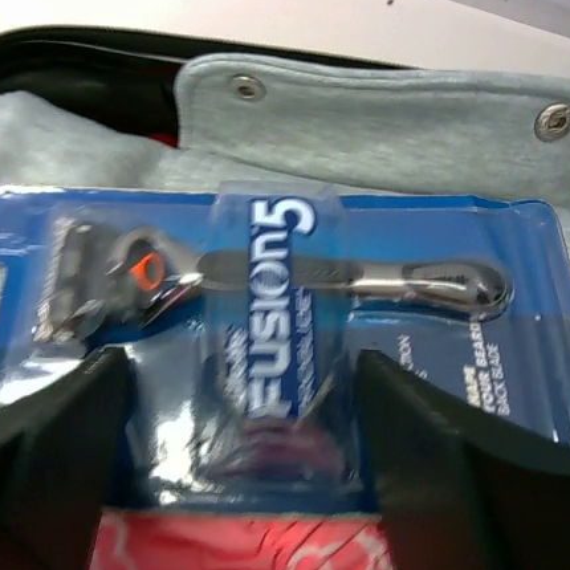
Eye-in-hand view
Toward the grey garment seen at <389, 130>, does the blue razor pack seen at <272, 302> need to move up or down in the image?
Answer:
up
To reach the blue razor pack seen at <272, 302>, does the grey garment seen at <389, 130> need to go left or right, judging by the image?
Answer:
left
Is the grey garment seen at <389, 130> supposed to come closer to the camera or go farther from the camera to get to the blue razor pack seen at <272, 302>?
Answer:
closer
